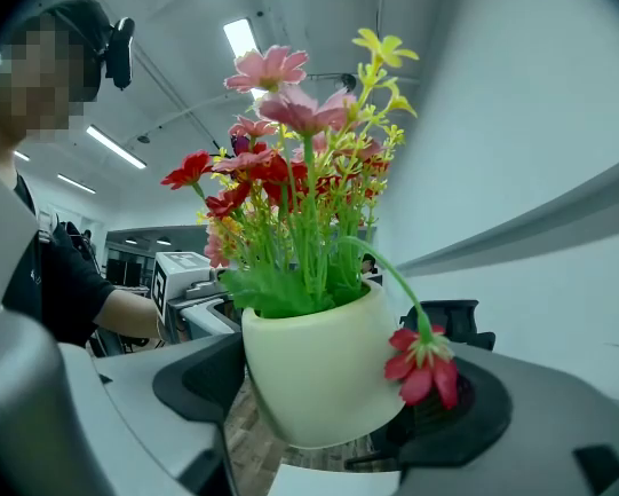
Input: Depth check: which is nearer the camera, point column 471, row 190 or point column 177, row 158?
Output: point column 471, row 190
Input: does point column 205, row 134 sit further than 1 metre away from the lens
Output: yes
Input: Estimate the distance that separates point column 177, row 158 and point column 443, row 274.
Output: 4.80 metres
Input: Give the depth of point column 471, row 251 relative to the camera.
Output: 0.89 metres
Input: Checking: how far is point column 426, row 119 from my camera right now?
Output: 1.11 metres
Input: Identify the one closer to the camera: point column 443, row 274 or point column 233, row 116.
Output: point column 443, row 274
